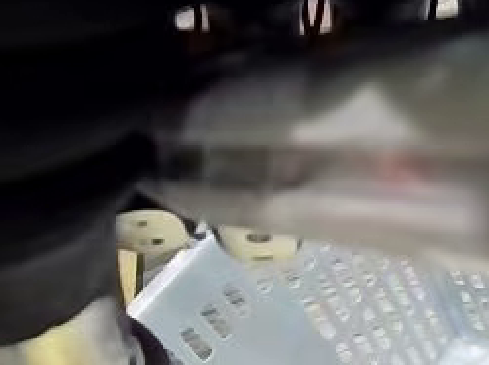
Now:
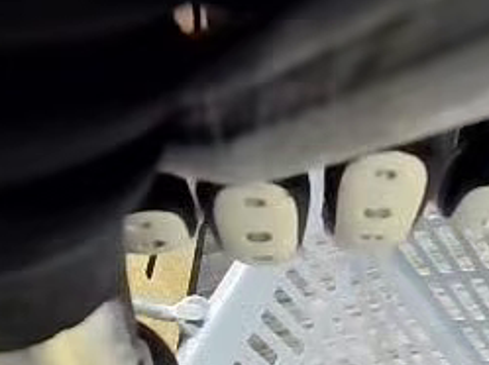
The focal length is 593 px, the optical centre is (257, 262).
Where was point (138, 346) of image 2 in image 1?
on the gripper
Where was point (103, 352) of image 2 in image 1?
on the gripper
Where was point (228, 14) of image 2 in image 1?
on the gripper
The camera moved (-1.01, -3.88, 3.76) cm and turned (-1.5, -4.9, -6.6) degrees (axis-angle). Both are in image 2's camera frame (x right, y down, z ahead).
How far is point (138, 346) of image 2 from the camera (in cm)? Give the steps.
Same point in image 1: it moves with the camera, so can't triangulate
Estimated depth ≈ 10.2 cm
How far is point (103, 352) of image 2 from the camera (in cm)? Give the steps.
Same point in image 1: it moves with the camera, so can't triangulate
Estimated depth ≈ 8.8 cm
